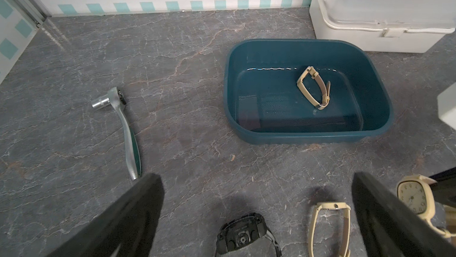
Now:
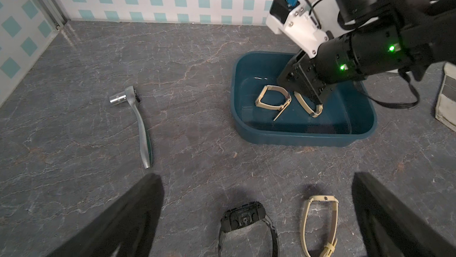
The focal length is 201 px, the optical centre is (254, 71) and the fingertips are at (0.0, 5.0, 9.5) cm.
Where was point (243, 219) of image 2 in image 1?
[240, 238]
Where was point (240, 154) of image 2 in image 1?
[239, 156]
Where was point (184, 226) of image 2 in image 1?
[177, 242]
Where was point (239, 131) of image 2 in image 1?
[236, 131]
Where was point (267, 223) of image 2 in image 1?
[269, 239]
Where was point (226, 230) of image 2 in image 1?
[222, 252]
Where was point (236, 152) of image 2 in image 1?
[233, 154]
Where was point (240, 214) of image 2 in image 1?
[237, 233]
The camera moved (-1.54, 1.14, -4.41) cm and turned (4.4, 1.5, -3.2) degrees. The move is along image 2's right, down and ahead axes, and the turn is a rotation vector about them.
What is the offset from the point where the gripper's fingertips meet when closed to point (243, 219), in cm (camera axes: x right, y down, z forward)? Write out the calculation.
Match in image 1: (240, 238)
Lens distortion: small
With the camera's turn undone = (240, 238) rotated by (-4.4, -1.5, 3.2) degrees = (223, 265)
Disparity in y = 265 − 219 = 46 px
Pixels from centre = 265 − 71 = 194 px
Depth = (focal length × move down − pixels from centre × move ahead) / disparity = (201 × 1.14 − 194 × (-4.41)) / 46 = (229.14 − (-855.54)) / 46 = 1084.68 / 46 = 23.6 cm
Right of the camera ≈ -1.3 cm
Down from the camera ≈ 16.3 cm
Offset = (right, down, depth) − fingertips = (-1.3, 16.3, 23.6) − (0.0, 5.0, 9.5) = (-1.3, 11.3, 14.1) cm
Between the fingers? no
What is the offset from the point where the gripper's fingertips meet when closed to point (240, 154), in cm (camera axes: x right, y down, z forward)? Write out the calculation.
Match in image 1: (239, 156)
Lens distortion: small
With the camera's turn undone = (239, 156) rotated by (-4.4, -1.5, 3.2) degrees = (228, 174)
Disparity in y = 174 − 154 = 20 px
Pixels from centre = 174 − 71 = 103 px
Depth = (focal length × move down − pixels from centre × move ahead) / disparity = (201 × 1.14 − 103 × (-4.41)) / 20 = (229.14 − (-454.23)) / 20 = 683.37 / 20 = 34.2 cm
Right of the camera ≈ -2.3 cm
Down from the camera ≈ 13.2 cm
Offset = (right, down, depth) − fingertips = (-2.3, 13.2, 34.2) − (0.0, 5.0, 9.5) = (-2.3, 8.2, 24.7) cm
Between the fingers? no
